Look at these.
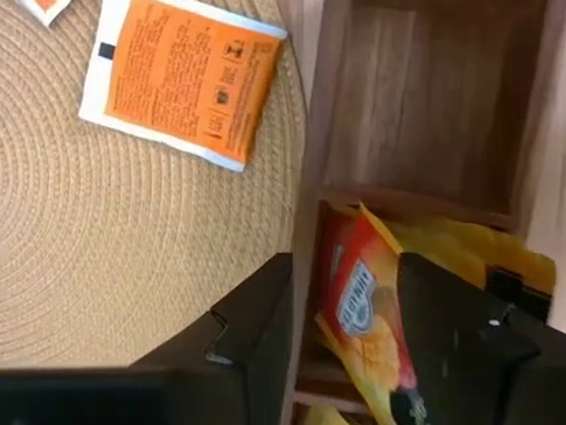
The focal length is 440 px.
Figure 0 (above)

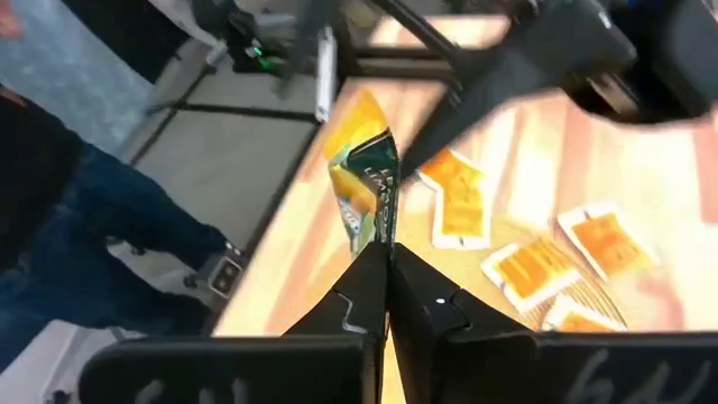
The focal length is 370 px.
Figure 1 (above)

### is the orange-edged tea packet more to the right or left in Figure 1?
right

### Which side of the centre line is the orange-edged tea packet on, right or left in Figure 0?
left

